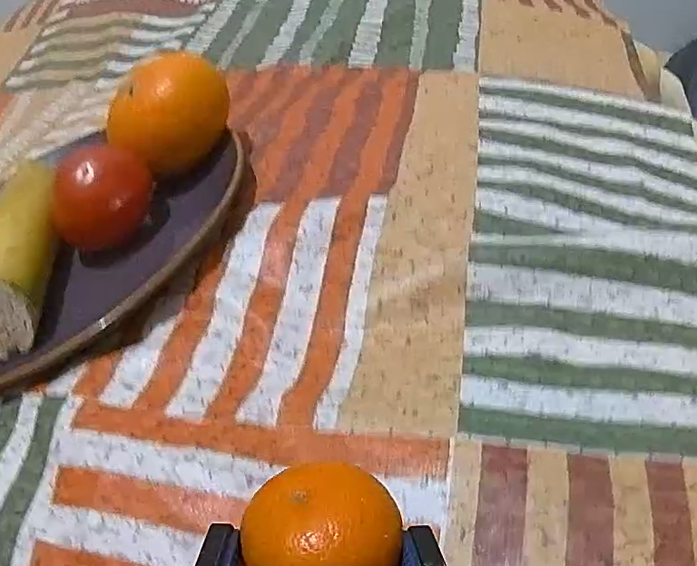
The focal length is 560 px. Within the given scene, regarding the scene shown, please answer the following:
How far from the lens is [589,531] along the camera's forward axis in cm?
12.2

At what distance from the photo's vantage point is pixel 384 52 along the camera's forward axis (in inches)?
14.78

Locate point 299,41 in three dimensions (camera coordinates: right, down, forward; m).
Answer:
(-0.033, -0.183, 0.391)

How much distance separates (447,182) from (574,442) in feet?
0.415

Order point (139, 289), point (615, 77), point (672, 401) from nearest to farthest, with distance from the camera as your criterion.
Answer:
1. point (672, 401)
2. point (139, 289)
3. point (615, 77)

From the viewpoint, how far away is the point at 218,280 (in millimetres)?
205

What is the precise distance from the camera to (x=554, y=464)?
13.7 cm

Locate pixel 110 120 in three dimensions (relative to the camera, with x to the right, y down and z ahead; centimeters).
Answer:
(-10.9, -8.2, 24.2)

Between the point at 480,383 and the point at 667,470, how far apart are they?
62mm

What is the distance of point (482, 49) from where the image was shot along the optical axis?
37.6 centimetres

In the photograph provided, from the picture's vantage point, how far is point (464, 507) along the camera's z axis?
0.132 m

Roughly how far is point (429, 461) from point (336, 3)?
39.3cm

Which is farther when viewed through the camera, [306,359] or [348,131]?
[348,131]

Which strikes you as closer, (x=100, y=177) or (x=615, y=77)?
(x=100, y=177)

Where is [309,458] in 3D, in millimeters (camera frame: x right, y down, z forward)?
(-10, 47, 146)

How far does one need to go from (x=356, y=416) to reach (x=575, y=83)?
0.303 metres

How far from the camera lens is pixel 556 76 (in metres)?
0.354

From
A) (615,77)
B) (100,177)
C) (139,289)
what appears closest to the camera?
(139,289)

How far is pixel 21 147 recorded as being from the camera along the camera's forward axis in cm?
35.1

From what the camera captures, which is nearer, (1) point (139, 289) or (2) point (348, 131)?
(1) point (139, 289)

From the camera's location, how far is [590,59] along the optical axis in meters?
0.370

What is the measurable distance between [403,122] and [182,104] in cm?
10.8

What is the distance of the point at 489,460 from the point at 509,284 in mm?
73
